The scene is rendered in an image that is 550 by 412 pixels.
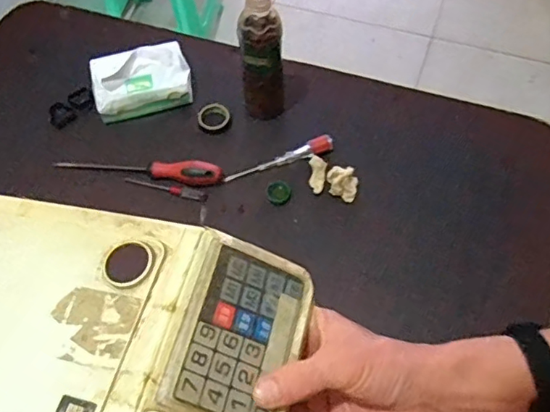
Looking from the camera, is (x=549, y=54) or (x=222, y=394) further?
(x=549, y=54)

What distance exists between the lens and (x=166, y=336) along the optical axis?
1.145 feet

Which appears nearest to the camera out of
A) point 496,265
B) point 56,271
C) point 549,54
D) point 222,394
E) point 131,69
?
point 222,394

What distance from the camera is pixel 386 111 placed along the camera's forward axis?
809 mm

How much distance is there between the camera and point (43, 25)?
36.07 inches

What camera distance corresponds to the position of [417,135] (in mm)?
789

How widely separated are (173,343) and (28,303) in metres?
0.11

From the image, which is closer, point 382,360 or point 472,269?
point 382,360

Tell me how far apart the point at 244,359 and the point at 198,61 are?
57.7 cm

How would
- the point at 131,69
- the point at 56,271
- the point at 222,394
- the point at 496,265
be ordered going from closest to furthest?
1. the point at 222,394
2. the point at 56,271
3. the point at 496,265
4. the point at 131,69

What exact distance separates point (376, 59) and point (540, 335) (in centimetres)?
170.3

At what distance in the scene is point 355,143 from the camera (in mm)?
779

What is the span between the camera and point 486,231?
726mm

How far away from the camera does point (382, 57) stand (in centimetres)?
194.9

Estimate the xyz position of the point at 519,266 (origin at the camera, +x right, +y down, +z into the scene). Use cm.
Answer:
(30.8, 7.6, 70.1)

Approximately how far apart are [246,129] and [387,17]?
50.31 inches

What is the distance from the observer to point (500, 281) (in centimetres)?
69.3

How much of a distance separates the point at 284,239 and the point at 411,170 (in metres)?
0.21

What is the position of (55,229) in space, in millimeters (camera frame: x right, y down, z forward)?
(-170, 18, 407)

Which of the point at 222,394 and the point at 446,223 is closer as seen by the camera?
the point at 222,394

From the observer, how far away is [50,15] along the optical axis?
3.016 feet

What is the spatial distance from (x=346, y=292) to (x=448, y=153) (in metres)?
0.26

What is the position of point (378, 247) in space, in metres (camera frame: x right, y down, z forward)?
(0.136, 0.055, 0.719)
